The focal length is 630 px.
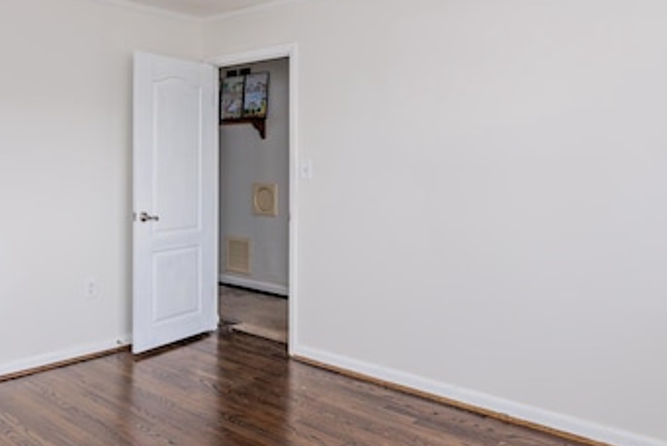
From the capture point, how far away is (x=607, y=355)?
3.14m

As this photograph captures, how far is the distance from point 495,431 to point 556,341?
1.72 feet

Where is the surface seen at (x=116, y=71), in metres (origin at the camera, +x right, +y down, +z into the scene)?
(-1.47, -1.03, 4.08)

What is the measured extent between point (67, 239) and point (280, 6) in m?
2.08

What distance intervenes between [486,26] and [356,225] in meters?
1.31

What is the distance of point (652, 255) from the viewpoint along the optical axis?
302cm

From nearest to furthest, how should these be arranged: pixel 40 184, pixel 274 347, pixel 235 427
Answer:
pixel 235 427
pixel 40 184
pixel 274 347

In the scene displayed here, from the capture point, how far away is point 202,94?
4496 mm

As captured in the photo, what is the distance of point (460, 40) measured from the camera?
3.48 meters

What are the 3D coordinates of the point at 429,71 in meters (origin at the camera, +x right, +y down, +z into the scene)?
(0.51, -0.83, 3.60)

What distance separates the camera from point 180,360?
399cm

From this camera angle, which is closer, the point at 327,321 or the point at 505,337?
the point at 505,337

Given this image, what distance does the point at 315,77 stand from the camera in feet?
13.2

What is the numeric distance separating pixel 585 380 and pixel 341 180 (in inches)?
66.5

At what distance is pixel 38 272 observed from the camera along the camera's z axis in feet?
12.1

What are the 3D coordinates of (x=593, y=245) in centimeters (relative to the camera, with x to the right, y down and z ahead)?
(117, 10, 315)

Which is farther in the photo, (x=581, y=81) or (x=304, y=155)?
(x=304, y=155)

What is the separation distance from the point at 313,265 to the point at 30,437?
6.56ft

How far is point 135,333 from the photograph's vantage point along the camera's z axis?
4.02 m

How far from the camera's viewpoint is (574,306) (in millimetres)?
3211

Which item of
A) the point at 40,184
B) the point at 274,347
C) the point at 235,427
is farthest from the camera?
the point at 274,347

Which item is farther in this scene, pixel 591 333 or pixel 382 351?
pixel 382 351

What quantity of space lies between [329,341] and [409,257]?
803 millimetres
